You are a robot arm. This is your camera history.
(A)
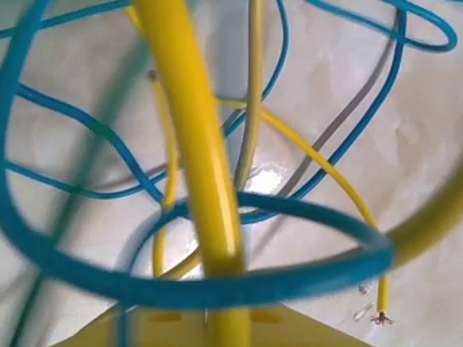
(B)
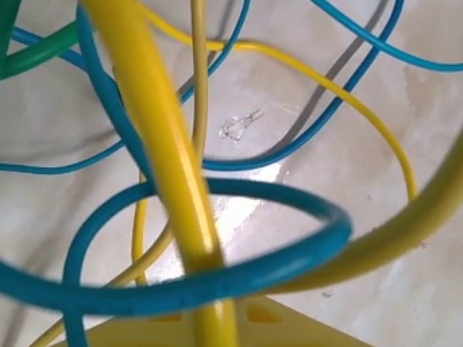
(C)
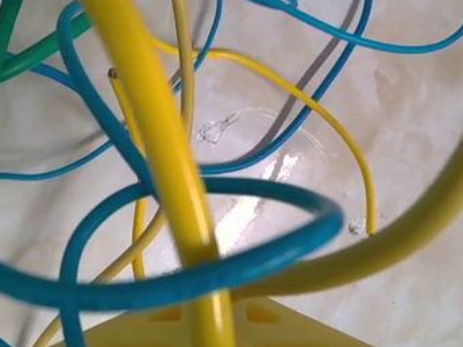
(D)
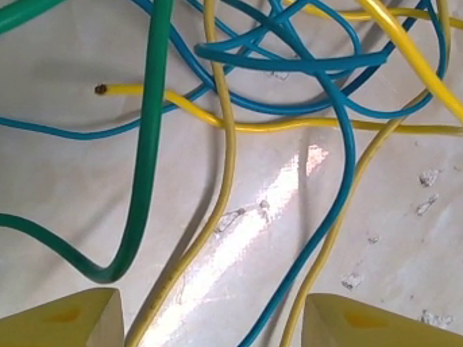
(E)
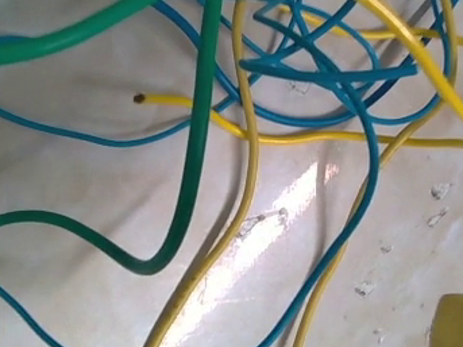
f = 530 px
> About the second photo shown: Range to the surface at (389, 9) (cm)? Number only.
19
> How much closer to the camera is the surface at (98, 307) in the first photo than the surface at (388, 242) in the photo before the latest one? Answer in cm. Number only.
3
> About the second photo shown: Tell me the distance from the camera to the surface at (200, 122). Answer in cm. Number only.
16
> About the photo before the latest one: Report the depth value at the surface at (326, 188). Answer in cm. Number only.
18
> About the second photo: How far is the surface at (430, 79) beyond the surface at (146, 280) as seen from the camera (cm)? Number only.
4
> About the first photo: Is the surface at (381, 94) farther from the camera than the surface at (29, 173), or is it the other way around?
surface at (381, 94)
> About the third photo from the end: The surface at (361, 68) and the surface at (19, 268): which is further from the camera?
surface at (361, 68)
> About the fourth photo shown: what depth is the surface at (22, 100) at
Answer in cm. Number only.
14
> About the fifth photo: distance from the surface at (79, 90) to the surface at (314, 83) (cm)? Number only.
7
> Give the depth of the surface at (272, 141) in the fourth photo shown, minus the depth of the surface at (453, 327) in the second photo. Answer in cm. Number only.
-5
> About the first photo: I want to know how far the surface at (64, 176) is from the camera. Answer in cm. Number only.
15
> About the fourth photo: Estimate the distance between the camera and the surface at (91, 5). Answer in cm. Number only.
14
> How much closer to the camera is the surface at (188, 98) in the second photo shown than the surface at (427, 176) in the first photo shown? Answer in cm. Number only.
6
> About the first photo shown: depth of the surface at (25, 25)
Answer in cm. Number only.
14
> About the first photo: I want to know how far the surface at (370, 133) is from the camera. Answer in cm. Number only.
20
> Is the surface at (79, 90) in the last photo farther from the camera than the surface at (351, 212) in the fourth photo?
No
